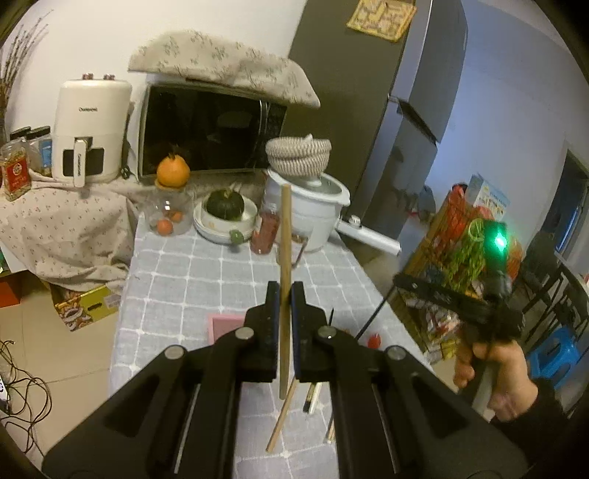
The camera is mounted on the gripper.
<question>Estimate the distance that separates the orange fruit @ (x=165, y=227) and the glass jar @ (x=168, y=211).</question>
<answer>1.6in</answer>
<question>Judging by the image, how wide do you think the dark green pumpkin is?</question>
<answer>3.8in</answer>
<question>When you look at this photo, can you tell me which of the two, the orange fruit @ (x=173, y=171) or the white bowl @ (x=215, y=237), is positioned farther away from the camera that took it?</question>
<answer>the white bowl</answer>
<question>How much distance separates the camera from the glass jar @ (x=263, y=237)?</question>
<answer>21.4in</answer>
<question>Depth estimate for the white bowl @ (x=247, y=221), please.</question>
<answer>21.7in</answer>
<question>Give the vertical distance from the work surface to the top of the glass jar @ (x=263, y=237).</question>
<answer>5.0in</answer>
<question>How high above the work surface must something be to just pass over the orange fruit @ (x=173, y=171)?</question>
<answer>7.6in</answer>
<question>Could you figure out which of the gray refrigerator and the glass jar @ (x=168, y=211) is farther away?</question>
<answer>the gray refrigerator</answer>
